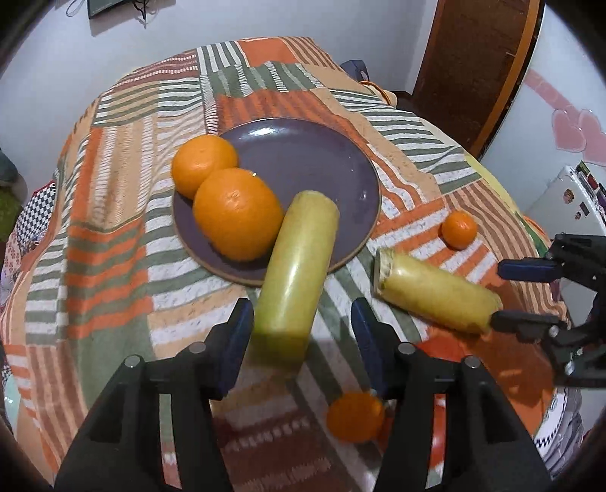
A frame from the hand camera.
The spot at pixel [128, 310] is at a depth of 6 inches.
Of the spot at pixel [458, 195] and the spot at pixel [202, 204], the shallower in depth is the spot at pixel [202, 204].
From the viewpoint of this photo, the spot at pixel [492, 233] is 8 inches away.
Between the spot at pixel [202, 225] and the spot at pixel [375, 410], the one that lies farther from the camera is the spot at pixel [202, 225].
